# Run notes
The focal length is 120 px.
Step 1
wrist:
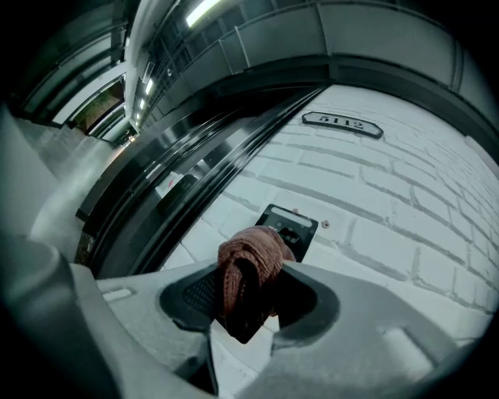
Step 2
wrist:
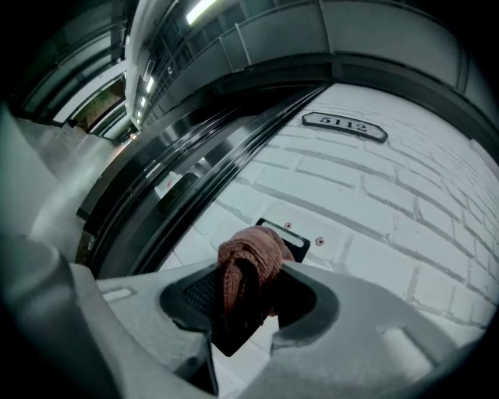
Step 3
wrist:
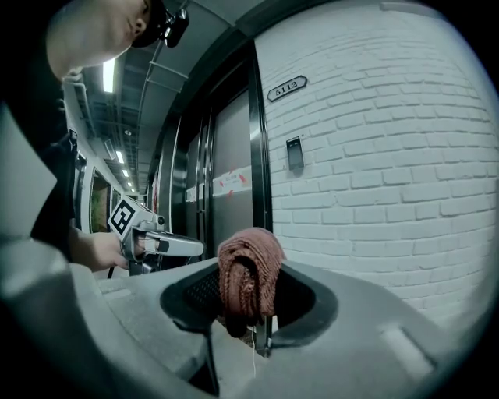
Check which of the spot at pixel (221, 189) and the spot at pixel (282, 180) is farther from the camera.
The spot at pixel (221, 189).

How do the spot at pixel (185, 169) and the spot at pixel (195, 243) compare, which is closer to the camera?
The spot at pixel (195, 243).

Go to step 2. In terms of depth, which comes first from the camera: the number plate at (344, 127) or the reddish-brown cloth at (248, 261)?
The reddish-brown cloth.

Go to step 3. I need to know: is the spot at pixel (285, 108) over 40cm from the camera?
Yes.

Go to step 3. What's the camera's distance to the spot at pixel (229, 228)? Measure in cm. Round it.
~109cm.

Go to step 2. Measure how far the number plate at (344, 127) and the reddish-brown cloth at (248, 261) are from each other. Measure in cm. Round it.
~40cm.

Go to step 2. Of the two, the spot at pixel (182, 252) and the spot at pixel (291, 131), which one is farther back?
The spot at pixel (291, 131).

